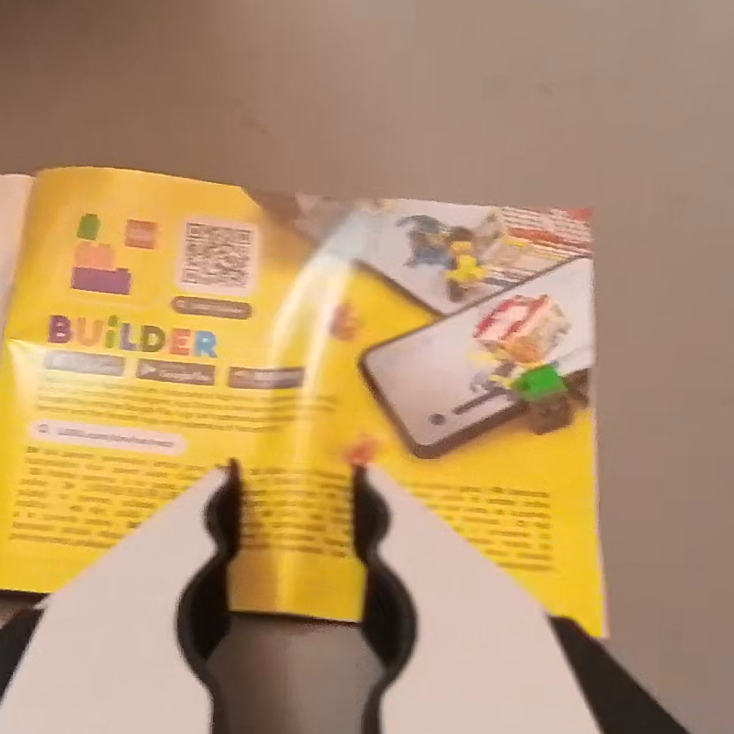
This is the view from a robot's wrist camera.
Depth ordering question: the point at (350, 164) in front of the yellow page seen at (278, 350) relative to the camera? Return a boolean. False
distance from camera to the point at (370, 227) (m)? 0.187m
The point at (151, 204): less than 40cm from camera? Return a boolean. True
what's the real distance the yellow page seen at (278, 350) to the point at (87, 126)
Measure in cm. 8.1cm
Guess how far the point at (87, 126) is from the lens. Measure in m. 0.195m
